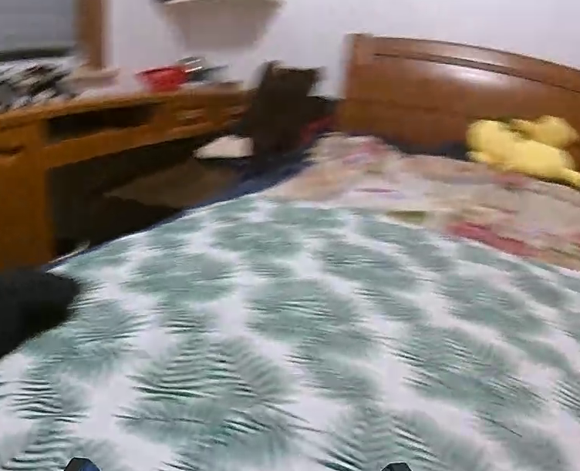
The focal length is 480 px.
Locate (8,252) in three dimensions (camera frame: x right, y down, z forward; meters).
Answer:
(-0.750, 0.014, 1.117)

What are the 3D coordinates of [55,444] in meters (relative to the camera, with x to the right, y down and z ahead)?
(-0.194, 0.166, 0.329)

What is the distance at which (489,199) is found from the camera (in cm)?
142.7

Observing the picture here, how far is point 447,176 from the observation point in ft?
5.07

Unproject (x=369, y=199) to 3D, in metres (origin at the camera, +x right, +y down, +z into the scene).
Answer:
(0.209, -0.099, 1.241)

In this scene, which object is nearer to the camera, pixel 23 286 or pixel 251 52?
pixel 23 286

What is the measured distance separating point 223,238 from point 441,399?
51.2 cm

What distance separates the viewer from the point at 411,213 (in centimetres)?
110.7

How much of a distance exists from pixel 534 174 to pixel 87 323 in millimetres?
1561

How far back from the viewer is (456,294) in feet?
2.29

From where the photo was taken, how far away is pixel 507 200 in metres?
1.41

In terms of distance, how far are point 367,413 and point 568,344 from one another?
14.12 inches

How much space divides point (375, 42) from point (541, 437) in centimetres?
188.2

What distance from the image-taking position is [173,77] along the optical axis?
194.4 centimetres

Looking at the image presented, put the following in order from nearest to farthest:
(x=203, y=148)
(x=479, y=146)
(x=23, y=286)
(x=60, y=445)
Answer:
(x=60, y=445) < (x=23, y=286) < (x=479, y=146) < (x=203, y=148)

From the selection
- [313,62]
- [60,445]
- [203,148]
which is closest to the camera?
[60,445]

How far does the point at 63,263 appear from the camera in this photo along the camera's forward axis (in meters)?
0.71

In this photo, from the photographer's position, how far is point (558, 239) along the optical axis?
3.681 feet

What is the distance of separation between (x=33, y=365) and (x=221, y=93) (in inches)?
68.37

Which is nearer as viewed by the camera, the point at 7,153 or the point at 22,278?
the point at 22,278

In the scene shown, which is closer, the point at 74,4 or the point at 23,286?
the point at 23,286

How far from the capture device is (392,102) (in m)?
1.93

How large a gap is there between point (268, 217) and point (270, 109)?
1.849 feet
